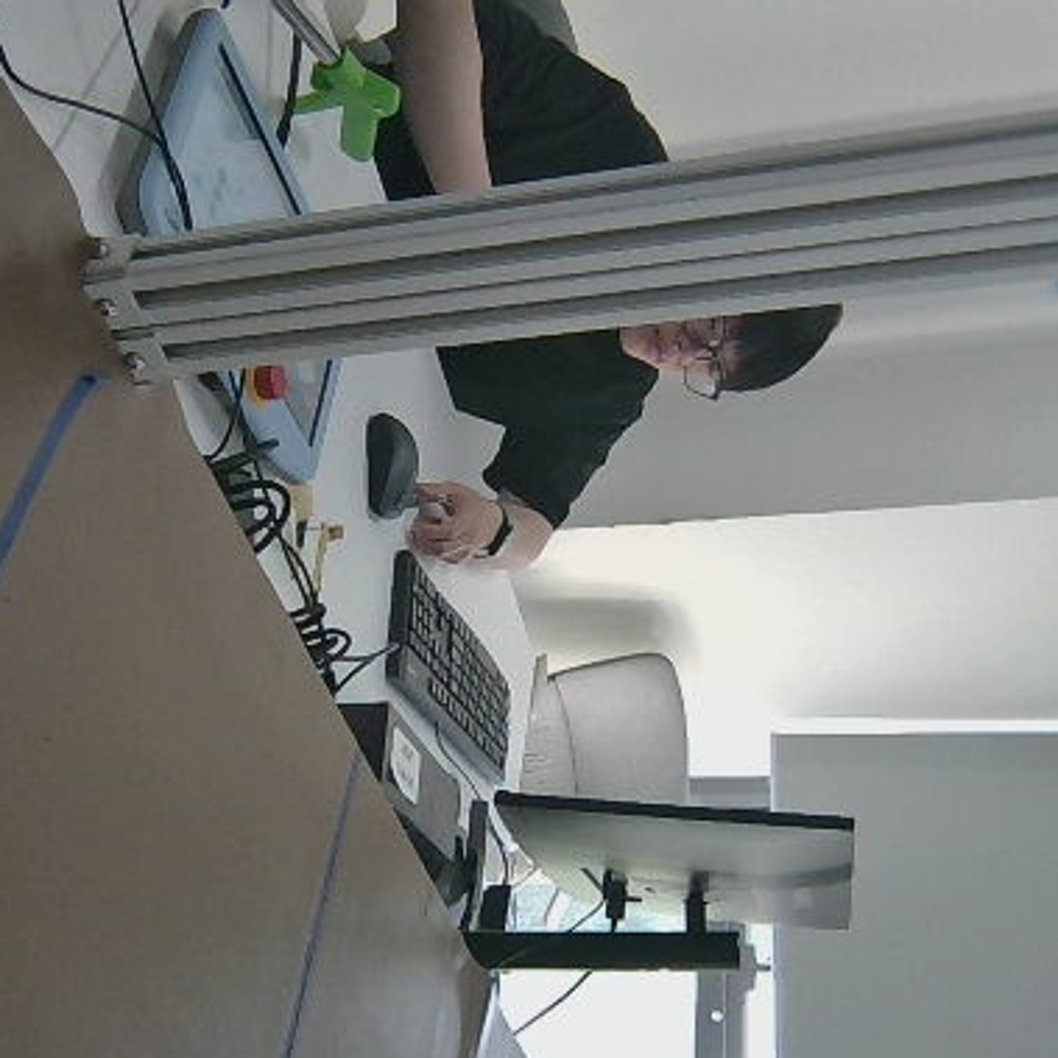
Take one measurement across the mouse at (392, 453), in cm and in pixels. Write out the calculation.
True span ≈ 9.9 cm
Edge pixels: (392, 417), (392, 517)
Span in pixels = 517 - 417 = 100 px
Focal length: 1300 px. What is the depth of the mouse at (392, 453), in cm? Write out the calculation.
Distance = focal length × true span / span in pixels = 1300 × 9.9 / 100 = 128.7 cm
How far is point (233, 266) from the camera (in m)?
0.580
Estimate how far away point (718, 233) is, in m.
0.531
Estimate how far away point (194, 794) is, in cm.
70.2
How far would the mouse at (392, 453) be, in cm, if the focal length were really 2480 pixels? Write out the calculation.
Distance = focal length × true span / span in pixels = 2480 × 9.9 / 100 = 245.5 cm
